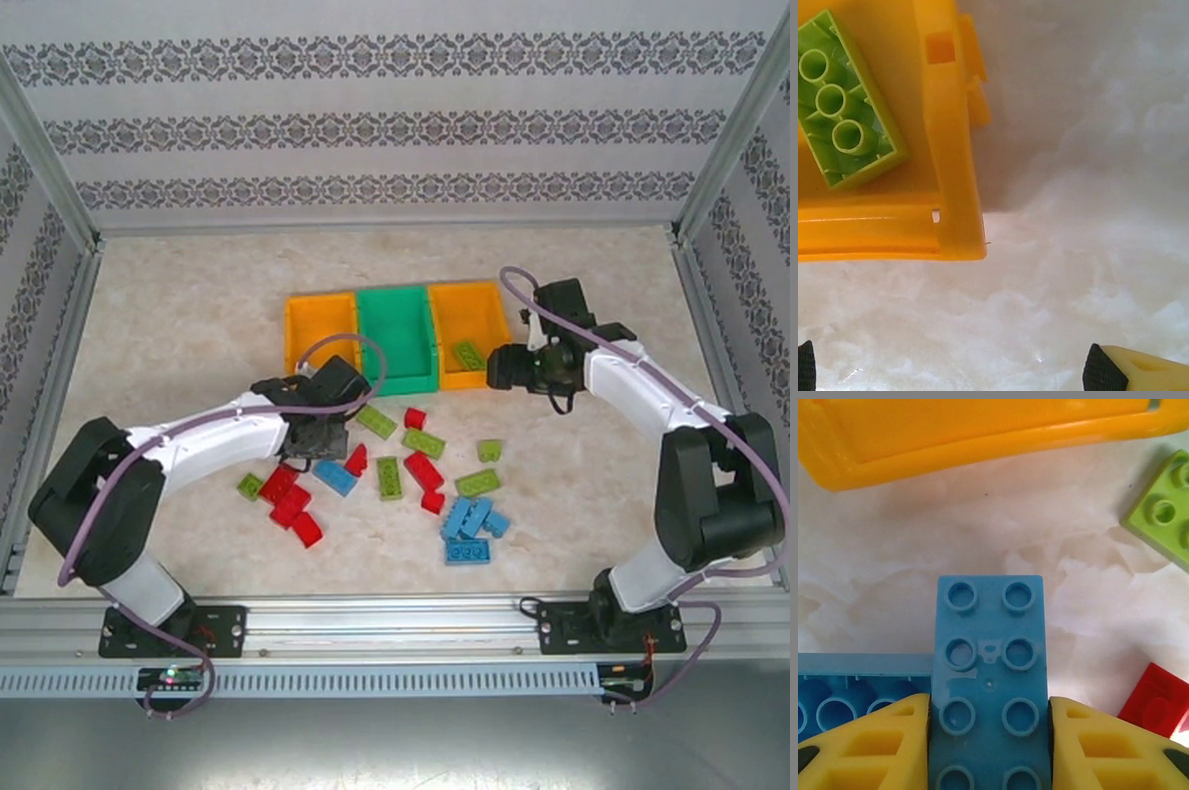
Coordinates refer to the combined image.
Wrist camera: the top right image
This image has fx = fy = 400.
Prompt: Sighting down the gripper, is the light green lego at pixel column 835, row 99 within 4 cm of that line? Reply YES or NO.
Response: NO.

Prompt: Quick check: fingertips to the light green lego at pixel column 835, row 99, along the approach axis, how far? Round it. Tell me briefly.
Response: Around 10 cm to go.

